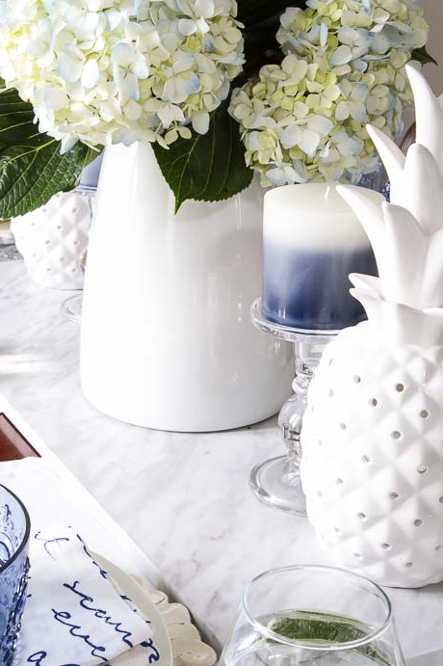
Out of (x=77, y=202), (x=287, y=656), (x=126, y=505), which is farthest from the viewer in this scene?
(x=77, y=202)

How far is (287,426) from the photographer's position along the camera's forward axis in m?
0.77

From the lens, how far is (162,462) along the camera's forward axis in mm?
812

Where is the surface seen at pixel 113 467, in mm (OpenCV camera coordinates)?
(-85, 106, 802)

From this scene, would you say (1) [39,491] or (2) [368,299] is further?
(1) [39,491]

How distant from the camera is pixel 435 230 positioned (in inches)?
24.6

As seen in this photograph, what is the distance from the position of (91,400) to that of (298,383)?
22cm

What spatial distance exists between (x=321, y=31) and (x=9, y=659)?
467 millimetres

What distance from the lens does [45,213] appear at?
1132 mm

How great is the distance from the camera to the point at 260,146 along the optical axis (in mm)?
742

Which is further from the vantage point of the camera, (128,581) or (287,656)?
(128,581)

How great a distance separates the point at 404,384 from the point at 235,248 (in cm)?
25

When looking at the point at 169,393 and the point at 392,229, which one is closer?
the point at 392,229

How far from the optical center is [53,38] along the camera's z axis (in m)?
0.68

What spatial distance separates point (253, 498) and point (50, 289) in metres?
0.51

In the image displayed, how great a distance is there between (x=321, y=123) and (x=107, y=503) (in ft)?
1.04

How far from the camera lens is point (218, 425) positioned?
2.82ft

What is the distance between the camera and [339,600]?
0.49m

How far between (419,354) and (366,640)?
0.73 ft

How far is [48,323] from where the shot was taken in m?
1.09

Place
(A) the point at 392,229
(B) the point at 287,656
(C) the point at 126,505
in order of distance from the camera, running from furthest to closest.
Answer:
(C) the point at 126,505, (A) the point at 392,229, (B) the point at 287,656

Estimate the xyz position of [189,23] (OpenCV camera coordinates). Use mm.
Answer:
(-22, -209, 685)

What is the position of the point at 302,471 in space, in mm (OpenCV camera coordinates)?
(53, 90, 668)
